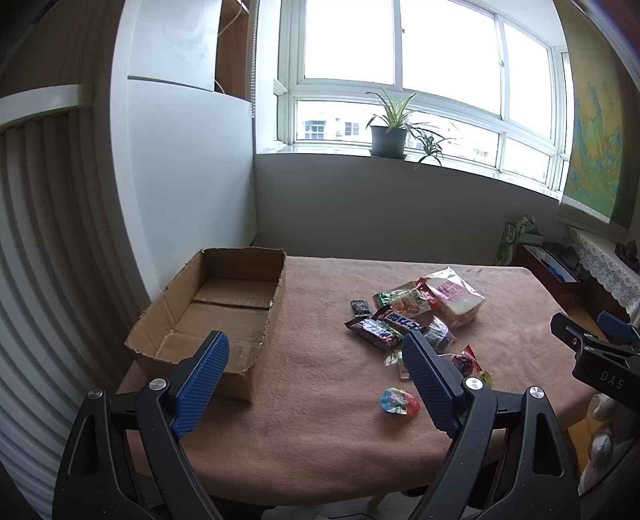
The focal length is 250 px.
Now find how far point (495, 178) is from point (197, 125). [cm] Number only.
108.3
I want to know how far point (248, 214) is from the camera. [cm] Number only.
84.3
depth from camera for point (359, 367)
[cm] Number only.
28.7
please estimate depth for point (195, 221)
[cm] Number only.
47.8
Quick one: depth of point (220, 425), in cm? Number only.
20.8
